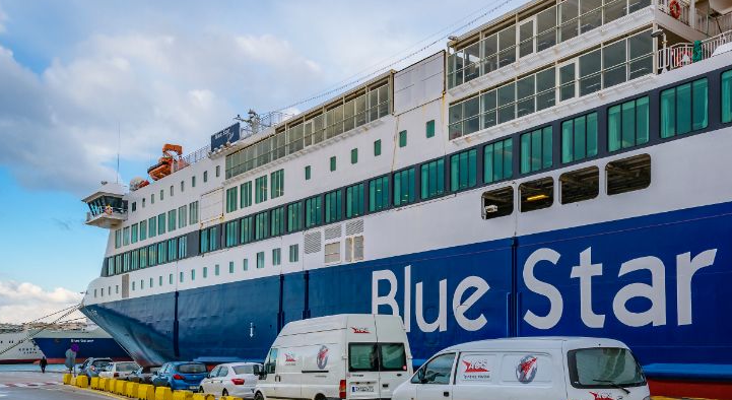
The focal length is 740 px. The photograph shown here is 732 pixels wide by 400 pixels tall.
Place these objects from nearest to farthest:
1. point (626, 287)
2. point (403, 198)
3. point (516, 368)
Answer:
point (516, 368) → point (626, 287) → point (403, 198)

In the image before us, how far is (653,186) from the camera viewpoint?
21.0 meters

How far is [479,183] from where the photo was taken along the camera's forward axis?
87.8 feet

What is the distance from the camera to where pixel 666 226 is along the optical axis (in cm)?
2036

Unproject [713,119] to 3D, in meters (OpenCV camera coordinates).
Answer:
(9.21, -2.14, 19.75)

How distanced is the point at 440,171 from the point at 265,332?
47.5 feet

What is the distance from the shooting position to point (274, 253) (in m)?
38.7

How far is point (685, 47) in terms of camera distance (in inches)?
853

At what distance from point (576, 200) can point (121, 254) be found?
42630 millimetres

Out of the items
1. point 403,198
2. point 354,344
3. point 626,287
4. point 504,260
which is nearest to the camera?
point 354,344

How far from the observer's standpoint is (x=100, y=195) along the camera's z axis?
57.6 meters

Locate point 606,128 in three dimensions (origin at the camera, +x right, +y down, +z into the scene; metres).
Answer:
(7.33, -2.18, 22.70)

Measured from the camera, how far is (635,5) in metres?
23.0

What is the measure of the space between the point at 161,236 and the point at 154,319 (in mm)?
5735

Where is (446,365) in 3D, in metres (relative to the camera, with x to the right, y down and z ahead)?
(1.42, 2.93, 13.16)

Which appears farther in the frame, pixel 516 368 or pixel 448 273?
pixel 448 273

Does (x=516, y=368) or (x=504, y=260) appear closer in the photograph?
(x=516, y=368)

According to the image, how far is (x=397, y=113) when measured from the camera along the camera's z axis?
104 ft

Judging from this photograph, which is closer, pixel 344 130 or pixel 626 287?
pixel 626 287

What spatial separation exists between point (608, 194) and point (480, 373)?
12.0 metres

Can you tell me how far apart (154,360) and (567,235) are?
121ft

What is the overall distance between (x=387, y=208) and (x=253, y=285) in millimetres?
11534

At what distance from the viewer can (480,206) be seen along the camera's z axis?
26.5m
